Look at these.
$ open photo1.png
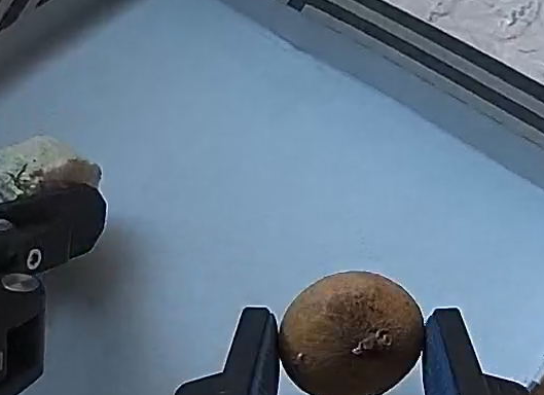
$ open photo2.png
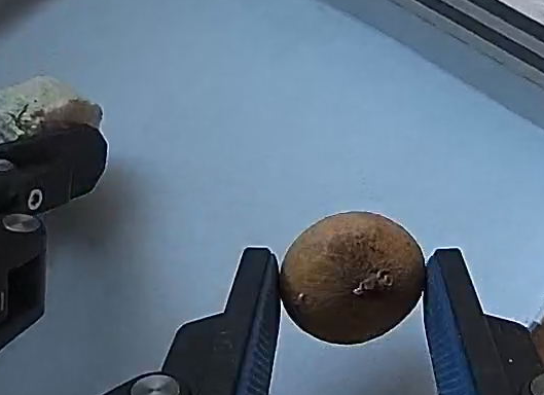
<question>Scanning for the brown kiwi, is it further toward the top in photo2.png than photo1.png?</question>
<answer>yes</answer>
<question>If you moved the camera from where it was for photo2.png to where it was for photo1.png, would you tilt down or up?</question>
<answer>up</answer>
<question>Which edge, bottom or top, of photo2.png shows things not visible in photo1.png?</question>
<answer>bottom</answer>
